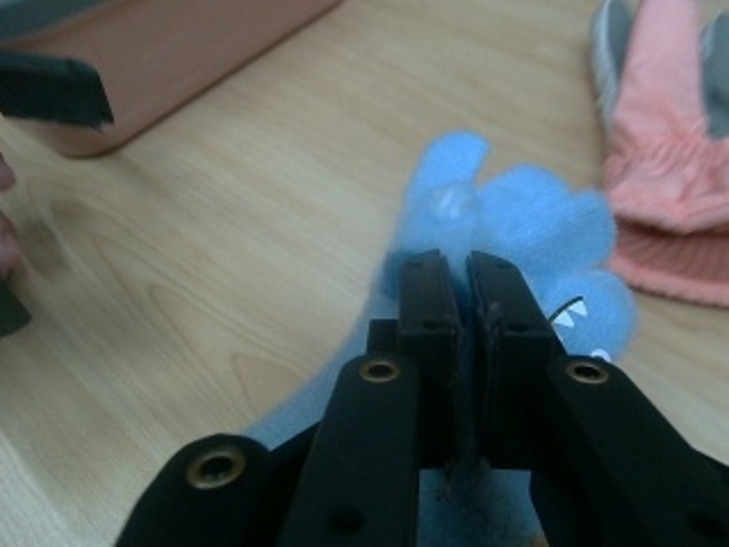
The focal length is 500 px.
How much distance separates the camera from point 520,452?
7.4 cm

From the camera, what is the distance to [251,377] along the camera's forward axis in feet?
0.67

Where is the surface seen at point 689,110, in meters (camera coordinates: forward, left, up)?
(0.219, -0.152, 0.076)

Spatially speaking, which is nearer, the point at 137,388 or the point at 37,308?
the point at 137,388

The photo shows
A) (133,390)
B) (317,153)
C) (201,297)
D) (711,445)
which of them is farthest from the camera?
(317,153)

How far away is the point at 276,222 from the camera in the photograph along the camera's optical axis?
0.26 metres

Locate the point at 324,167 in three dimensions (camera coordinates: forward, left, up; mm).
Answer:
(275, 21, 58)

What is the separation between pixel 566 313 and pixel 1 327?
0.497ft

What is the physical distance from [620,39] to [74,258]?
12.68 inches

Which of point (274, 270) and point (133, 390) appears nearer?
point (133, 390)

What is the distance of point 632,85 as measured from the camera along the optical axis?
0.753 feet

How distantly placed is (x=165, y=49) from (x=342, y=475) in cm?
29.8

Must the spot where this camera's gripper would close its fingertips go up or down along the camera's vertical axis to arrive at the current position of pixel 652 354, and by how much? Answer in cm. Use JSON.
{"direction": "down", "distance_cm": 2.7}

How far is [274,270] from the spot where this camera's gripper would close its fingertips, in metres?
0.14

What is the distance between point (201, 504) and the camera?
4.8cm

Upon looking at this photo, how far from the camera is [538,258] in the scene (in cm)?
10.4

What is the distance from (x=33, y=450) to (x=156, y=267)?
0.289 feet

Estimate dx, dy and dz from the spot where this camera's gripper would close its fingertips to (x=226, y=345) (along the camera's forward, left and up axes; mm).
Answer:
(104, 76, -24)

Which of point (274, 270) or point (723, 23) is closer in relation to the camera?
point (274, 270)

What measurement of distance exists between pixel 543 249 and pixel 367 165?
0.600ft

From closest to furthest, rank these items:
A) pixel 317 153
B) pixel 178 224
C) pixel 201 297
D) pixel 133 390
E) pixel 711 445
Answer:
pixel 711 445 < pixel 133 390 < pixel 201 297 < pixel 178 224 < pixel 317 153

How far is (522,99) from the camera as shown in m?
0.30

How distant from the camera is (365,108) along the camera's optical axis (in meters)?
0.30

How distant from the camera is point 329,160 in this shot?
0.28 metres

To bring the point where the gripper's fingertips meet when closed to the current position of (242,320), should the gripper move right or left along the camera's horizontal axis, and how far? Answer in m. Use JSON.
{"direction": "left", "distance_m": 0.071}

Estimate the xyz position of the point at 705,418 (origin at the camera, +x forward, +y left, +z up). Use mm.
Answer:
(176, -129, -55)

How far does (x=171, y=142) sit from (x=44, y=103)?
98 mm
